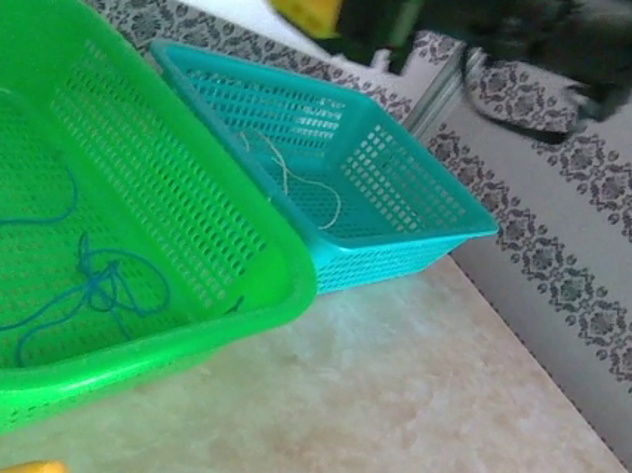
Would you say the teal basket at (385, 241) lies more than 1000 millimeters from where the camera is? No
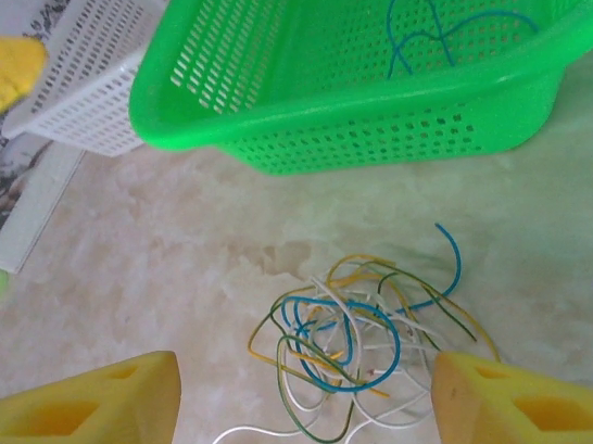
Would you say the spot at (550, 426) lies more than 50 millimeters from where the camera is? Yes
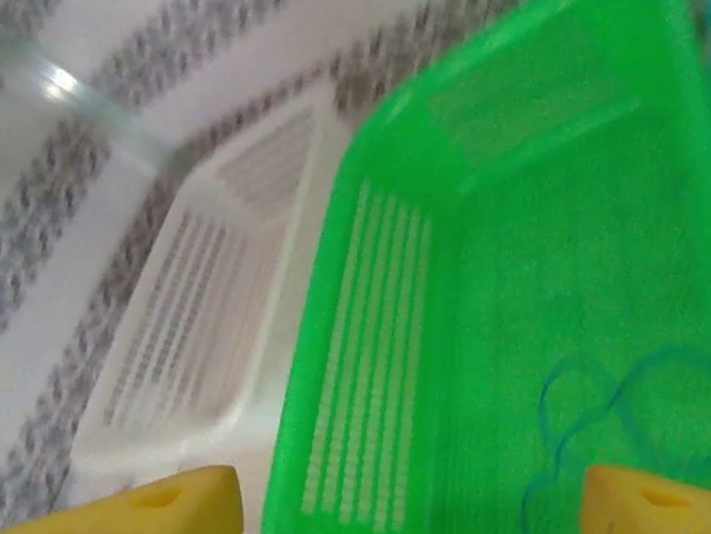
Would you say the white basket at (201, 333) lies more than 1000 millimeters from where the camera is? No
